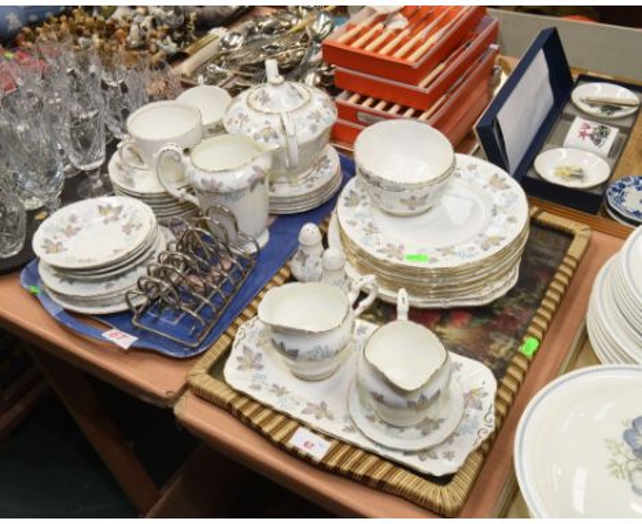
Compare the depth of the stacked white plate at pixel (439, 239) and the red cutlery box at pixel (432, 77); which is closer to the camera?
the stacked white plate
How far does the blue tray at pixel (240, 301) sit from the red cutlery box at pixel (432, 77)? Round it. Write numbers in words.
forty-nine centimetres
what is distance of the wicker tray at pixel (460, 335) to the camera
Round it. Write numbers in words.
one hundred twenty-three centimetres
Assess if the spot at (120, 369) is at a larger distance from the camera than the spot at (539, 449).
yes
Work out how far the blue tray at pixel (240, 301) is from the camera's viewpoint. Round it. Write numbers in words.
one hundred thirty centimetres
